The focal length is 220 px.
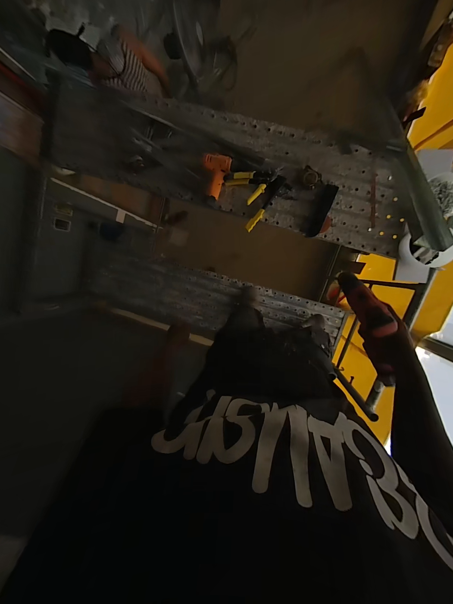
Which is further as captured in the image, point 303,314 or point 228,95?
point 228,95

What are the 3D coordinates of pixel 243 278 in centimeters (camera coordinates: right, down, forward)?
(21.0, -28.2, 264.7)

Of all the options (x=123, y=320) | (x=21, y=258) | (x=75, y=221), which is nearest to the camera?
(x=21, y=258)

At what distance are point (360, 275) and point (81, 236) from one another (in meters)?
2.25

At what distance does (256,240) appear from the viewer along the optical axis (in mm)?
2418

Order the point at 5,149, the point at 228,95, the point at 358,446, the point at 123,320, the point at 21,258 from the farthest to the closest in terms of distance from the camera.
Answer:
the point at 228,95
the point at 123,320
the point at 21,258
the point at 5,149
the point at 358,446

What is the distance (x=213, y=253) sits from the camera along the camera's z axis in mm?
2666

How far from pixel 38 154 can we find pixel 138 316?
3.383 ft

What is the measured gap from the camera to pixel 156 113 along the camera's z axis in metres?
0.91

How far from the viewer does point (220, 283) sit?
1.44 m

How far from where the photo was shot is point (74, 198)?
132.9cm

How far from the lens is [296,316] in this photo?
4.591ft

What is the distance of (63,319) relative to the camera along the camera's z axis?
151.7cm

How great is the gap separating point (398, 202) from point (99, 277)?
5.656 ft

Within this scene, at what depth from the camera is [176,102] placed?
0.94 m

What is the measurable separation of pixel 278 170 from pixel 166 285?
3.133 ft

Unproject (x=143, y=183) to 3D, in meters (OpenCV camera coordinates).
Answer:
(-0.372, -0.535, 0.985)

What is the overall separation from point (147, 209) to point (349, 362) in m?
2.10

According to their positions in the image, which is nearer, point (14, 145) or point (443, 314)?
point (14, 145)

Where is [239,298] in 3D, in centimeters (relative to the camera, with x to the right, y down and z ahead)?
(8.9, -2.1, 146.5)

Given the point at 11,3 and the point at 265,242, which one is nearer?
the point at 11,3

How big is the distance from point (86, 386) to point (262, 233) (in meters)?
2.02

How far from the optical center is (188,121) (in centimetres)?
92.9
